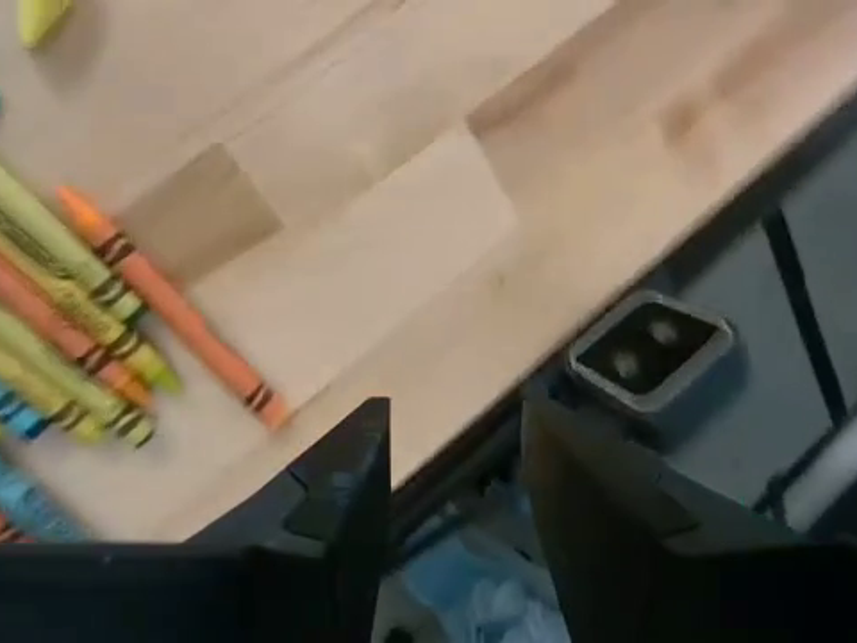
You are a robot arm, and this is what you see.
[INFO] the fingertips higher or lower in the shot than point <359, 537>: higher
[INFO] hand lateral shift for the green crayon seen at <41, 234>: left 108 mm
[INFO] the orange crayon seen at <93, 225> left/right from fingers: left 96 mm
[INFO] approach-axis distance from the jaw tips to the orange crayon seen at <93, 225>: 59 mm
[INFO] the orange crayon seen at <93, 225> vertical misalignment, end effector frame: up 28 mm
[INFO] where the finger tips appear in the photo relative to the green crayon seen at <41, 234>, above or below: below
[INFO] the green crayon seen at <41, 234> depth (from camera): 153 mm
